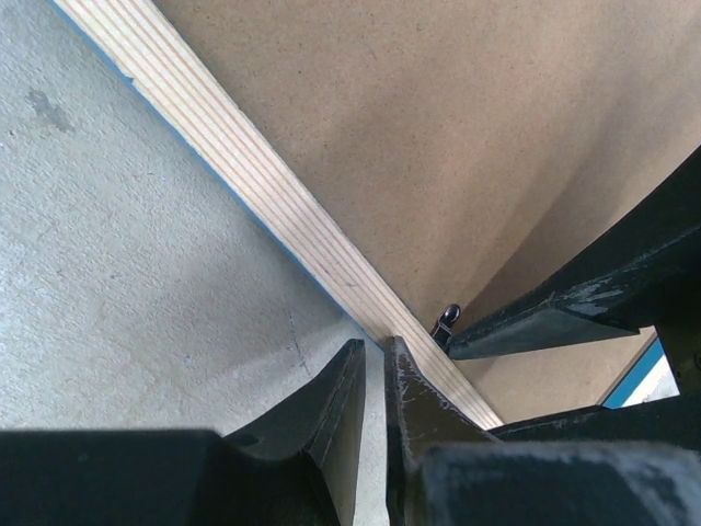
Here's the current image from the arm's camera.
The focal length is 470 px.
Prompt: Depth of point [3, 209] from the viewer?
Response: Roughly 11.7 centimetres from the viewpoint.

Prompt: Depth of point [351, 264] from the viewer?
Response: Roughly 13.7 centimetres from the viewpoint.

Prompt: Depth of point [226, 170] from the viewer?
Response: Roughly 11.8 centimetres from the viewpoint.

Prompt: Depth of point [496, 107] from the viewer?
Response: Roughly 15.4 centimetres from the viewpoint.

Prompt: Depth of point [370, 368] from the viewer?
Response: Roughly 16.9 centimetres from the viewpoint.

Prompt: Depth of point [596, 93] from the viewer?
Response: Roughly 17.3 centimetres from the viewpoint.

